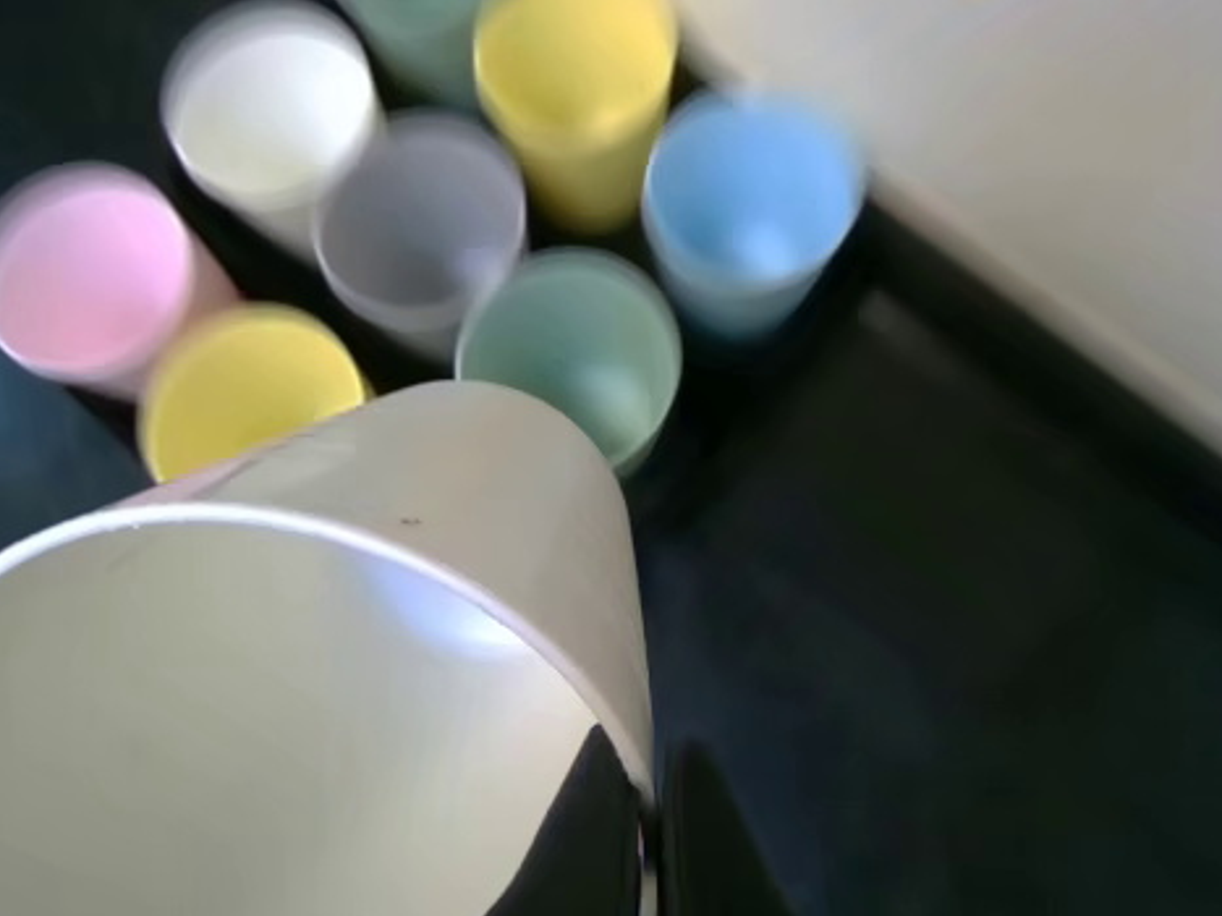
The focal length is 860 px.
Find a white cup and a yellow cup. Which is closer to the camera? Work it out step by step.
White cup: pixel (249, 694), depth ~ 11.7 cm
Yellow cup: pixel (257, 378), depth ~ 30.6 cm
Depths: 11.7 < 30.6
Closer: white cup
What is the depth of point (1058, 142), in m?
0.27
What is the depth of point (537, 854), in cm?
7.2
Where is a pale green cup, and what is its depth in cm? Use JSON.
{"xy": [571, 338], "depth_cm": 32.5}
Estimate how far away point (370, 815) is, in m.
0.12
